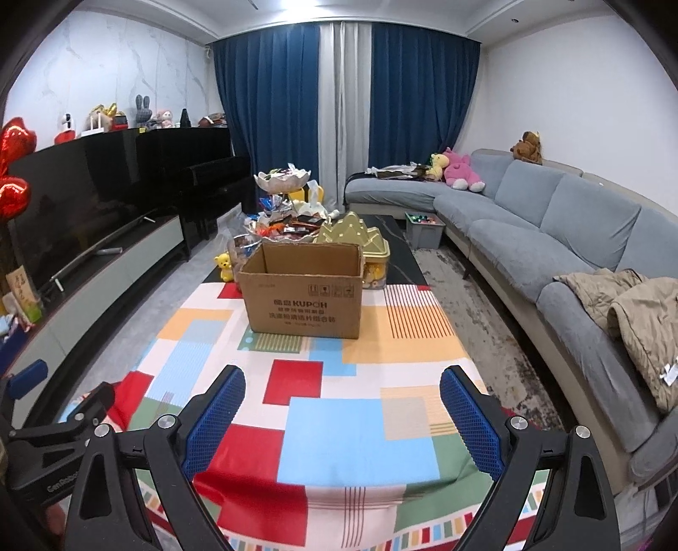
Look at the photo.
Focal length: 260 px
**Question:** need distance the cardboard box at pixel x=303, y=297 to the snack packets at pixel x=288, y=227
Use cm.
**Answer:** 37.5 cm.

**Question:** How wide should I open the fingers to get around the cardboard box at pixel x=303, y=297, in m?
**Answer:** 0.240 m.

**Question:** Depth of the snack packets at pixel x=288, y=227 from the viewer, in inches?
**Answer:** 30.7 in.

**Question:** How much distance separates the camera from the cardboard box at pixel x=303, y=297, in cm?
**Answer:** 48.3 cm.

